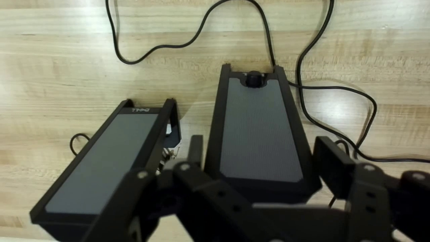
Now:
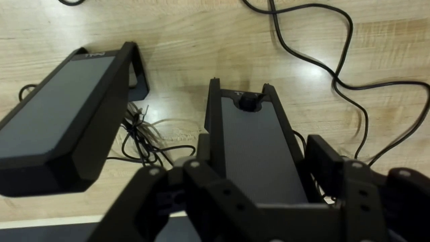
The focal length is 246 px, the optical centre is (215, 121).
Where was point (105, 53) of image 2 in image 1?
[149, 110]
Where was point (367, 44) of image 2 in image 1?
[388, 123]
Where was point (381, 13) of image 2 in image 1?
[402, 98]
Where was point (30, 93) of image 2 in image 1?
[85, 146]
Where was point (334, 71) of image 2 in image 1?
[355, 143]
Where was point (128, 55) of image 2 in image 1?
[168, 113]
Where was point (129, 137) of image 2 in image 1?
hidden
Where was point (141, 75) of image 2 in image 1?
[175, 126]
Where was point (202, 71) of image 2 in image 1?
hidden
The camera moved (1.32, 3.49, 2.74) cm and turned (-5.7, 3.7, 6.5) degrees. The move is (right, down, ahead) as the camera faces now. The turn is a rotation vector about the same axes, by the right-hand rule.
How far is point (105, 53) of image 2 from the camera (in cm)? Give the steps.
Same point in image 1: (149, 110)
Lens distortion: small
Corrected for the turn = (149, 110) rotated by (5.7, -3.7, -6.5) degrees = (129, 94)
Parallax in y = 94 - 53 = 41 px
Pixels from centre = 94 - 121 = -27 px
Depth = (focal length * move down - pixels from centre * move ahead) / parallax = (246 * 3.49 - (-27) * 2.74) / 41 = (858.54 - (-73.98)) / 41 = 932.52 / 41 = 22.7 cm
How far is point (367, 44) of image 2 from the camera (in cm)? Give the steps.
Same point in image 1: (388, 123)
Lens distortion: small
Corrected for the turn = (388, 123) rotated by (5.7, -3.7, -6.5) degrees = (364, 81)
Parallax in y = 81 - 44 = 37 px
Pixels from centre = 81 - 121 = -40 px
Depth = (focal length * move down - pixels from centre * move ahead) / parallax = (246 * 3.49 - (-40) * 2.74) / 37 = (858.54 - (-109.6)) / 37 = 968.14 / 37 = 26.2 cm
